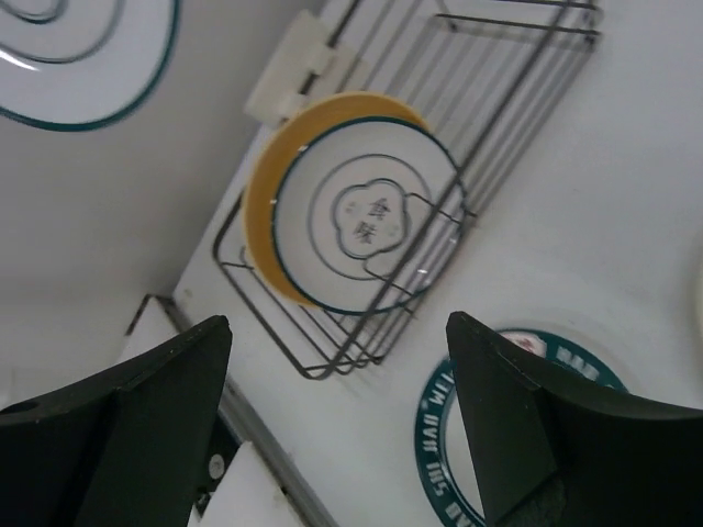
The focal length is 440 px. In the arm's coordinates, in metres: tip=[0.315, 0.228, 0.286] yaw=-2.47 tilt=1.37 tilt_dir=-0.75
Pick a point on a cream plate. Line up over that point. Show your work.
Cream plate: pixel (355, 197)
Going straight down, the gripper lands at: (553, 403)
Gap right in the picture: about -0.102 m
Gap up in the picture: about 0.173 m
Picture right, in the arm's axes = (cos(yaw), sin(yaw)) = (cos(-2.47), sin(-2.47)) = (-0.783, -0.622)
Picture up, in the arm's axes = (-sin(yaw), cos(yaw)) = (0.622, -0.783)
Move = gap right * picture right + gap up * picture up = -0.102 * (-0.783, -0.622) + 0.173 * (0.622, -0.783) = (0.187, -0.072) m
Target = tip + move = (0.315, 0.228) + (0.187, -0.072) = (0.502, 0.156) m
Distance to move = sqrt(0.187^2 + (-0.072)^2) = 0.200 m
Lined up before the move (within 0.02 m)? 0.200 >= 0.02, so no
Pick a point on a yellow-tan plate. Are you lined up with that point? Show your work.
Yellow-tan plate: pixel (333, 110)
Going straight down, the gripper lands at: (553, 403)
Gap right in the picture: about -0.074 m
Gap up in the picture: about 0.209 m
Picture right, in the arm's axes = (cos(yaw), sin(yaw)) = (cos(-2.47), sin(-2.47)) = (-0.783, -0.622)
Picture up, in the arm's axes = (-sin(yaw), cos(yaw)) = (0.622, -0.783)
Move = gap right * picture right + gap up * picture up = -0.074 * (-0.783, -0.622) + 0.209 * (0.622, -0.783) = (0.188, -0.118) m
Target = tip + move = (0.315, 0.228) + (0.188, -0.118) = (0.503, 0.110) m
Distance to move = sqrt(0.188^2 + (-0.118)^2) = 0.222 m
Lined up (within 0.02 m)? 0.222 >= 0.02, so no
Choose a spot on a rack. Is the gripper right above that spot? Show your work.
Rack: pixel (487, 77)
Going straight down, the gripper lands at: (553, 403)
Gap right in the picture: about 0.006 m, after correcting for the viewing angle (in raw pixels, the point is left of the landing spot)
Gap up in the picture: about 0.330 m
Picture right, in the arm's axes = (cos(yaw), sin(yaw)) = (cos(-2.47), sin(-2.47)) = (-0.783, -0.622)
Picture up, in the arm's axes = (-sin(yaw), cos(yaw)) = (0.622, -0.783)
Move = gap right * picture right + gap up * picture up = 0.006 * (-0.783, -0.622) + 0.330 * (0.622, -0.783) = (0.201, -0.262) m
Target = tip + move = (0.315, 0.228) + (0.201, -0.262) = (0.516, -0.034) m
Distance to move = sqrt(0.201^2 + (-0.262)^2) = 0.330 m
Lined up (within 0.02 m)? 0.330 >= 0.02, so no
